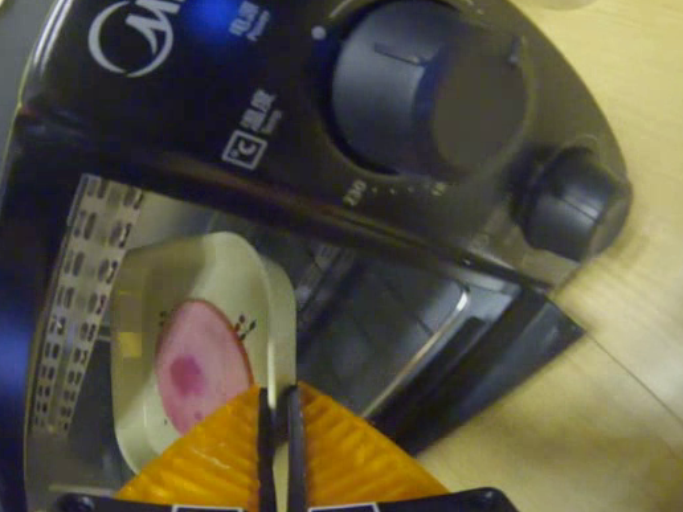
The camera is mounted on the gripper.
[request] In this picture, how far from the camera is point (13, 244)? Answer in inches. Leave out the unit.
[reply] 2.6
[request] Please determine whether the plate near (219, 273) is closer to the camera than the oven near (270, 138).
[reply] no
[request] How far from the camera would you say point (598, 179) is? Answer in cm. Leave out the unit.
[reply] 10.3
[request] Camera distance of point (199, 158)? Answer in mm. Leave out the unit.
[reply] 65
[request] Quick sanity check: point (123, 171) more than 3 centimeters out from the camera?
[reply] yes
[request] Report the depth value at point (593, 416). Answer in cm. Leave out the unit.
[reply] 14.8
